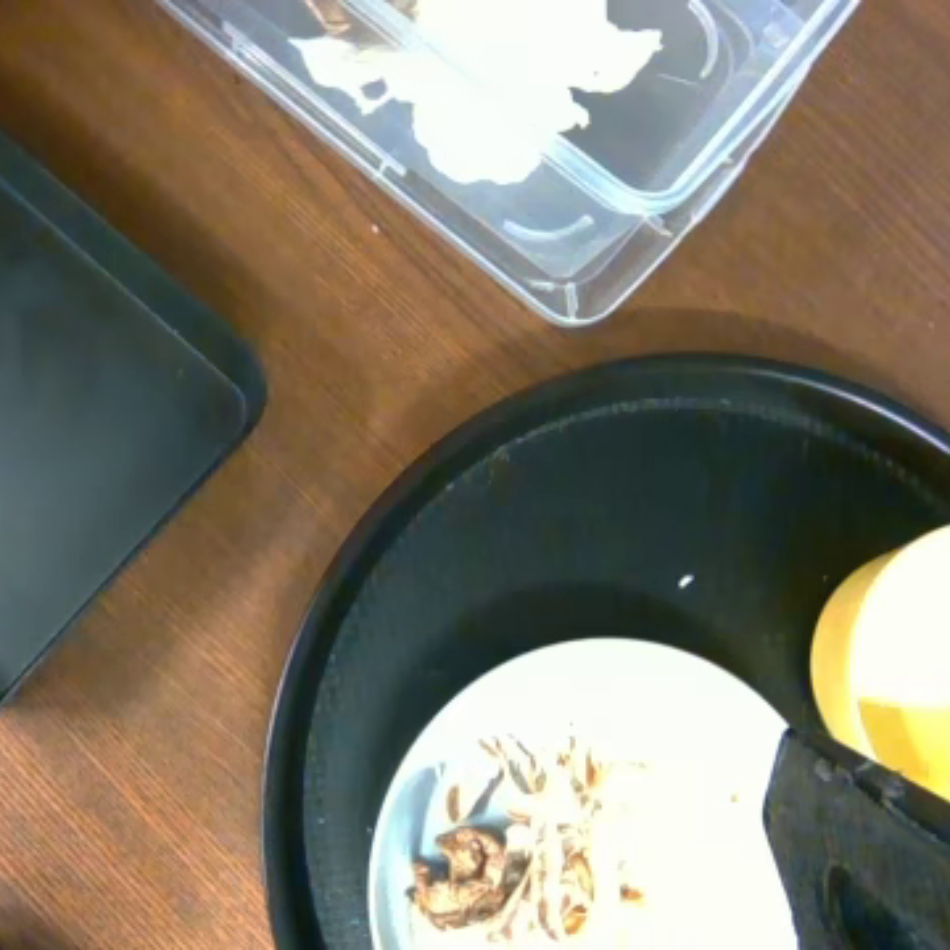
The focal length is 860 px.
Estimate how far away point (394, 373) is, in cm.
36.7
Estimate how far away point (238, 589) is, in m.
0.350
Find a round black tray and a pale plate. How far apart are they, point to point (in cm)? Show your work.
Round black tray: at (661, 500), depth ≈ 36.5 cm
Pale plate: at (666, 713), depth ≈ 34.6 cm
Gap in the image plane ≈ 8.6 cm
Depth gap = 36.5 - 34.6 = 1.9 cm
Distance = √(gap in the image plane² + depth gap²) = √(8.6² + 1.9²) = 8.8 cm
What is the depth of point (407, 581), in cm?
35.2
